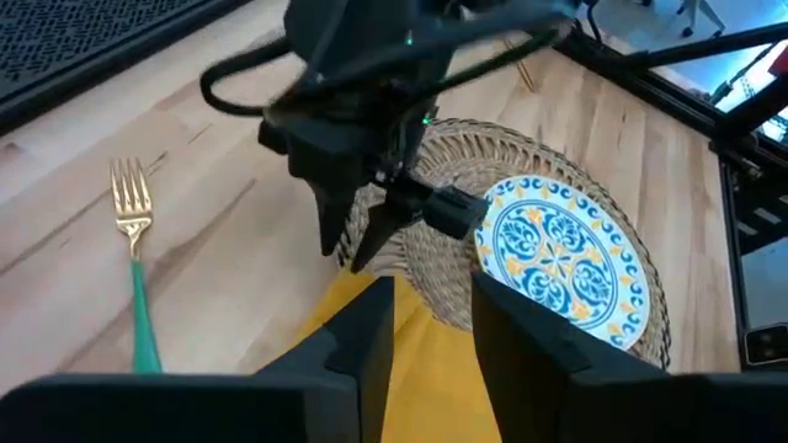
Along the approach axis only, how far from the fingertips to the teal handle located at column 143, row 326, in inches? Roughly 5.7 in ahead of the tips.
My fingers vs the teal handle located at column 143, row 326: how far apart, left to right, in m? For the teal handle located at column 143, row 326: 0.193 m left.
